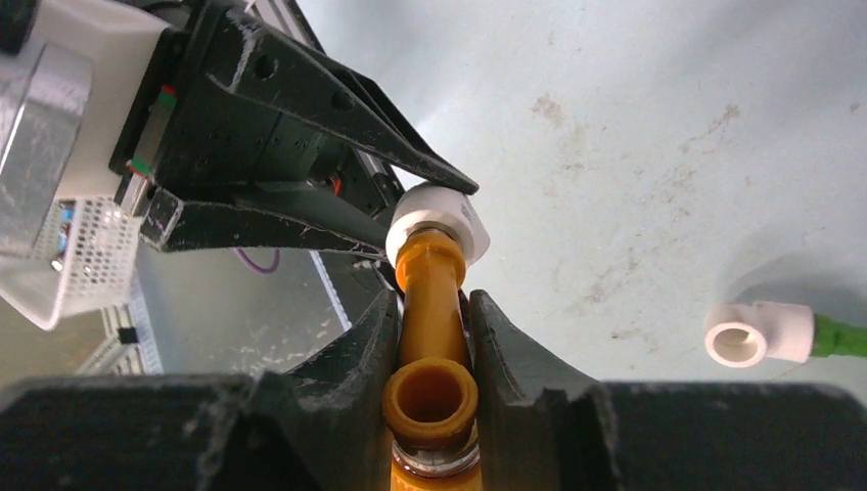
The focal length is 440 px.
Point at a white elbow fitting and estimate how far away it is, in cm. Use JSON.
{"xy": [763, 329], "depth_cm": 27.7}
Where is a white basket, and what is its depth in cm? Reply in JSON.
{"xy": [82, 278], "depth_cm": 64.0}
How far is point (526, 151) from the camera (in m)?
0.41
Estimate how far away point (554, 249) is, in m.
0.39
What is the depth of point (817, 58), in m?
0.31
